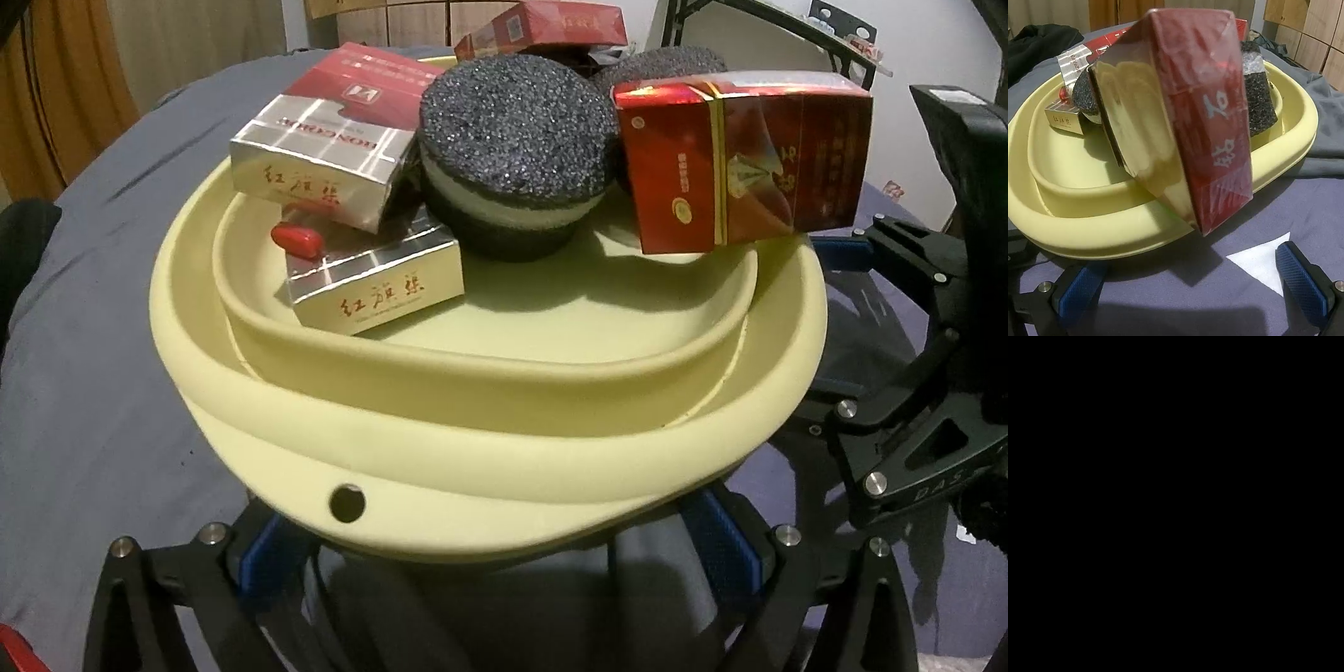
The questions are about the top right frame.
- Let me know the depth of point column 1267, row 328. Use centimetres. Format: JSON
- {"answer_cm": 6.9}
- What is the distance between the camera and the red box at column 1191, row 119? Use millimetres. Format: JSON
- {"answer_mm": 45}
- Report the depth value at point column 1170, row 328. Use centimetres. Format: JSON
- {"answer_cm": 7.5}
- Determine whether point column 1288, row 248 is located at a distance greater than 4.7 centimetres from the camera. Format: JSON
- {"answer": true}
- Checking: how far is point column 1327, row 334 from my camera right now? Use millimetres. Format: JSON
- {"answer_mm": 33}
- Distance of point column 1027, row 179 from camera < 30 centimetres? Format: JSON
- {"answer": true}
